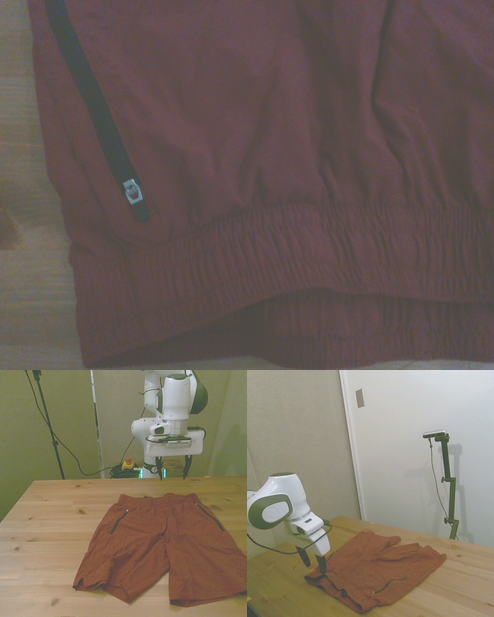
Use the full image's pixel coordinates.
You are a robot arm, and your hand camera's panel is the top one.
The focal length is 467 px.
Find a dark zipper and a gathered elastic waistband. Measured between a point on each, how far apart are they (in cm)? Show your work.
Dark zipper: at (100, 123), depth ≈ 23.4 cm
Gathered elastic waistband: at (309, 246), depth ≈ 22.7 cm
Offset in the image plane ≈ 11.9 cm
Depth offset = 23.4 − 22.7 = 0.7 cm
Distance = √(offset in the image plane² + depth offset²) = √(11.9² + 0.7²) = 11.9 cm
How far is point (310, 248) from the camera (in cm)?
22.6
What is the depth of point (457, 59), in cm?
25.5
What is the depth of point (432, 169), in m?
0.248
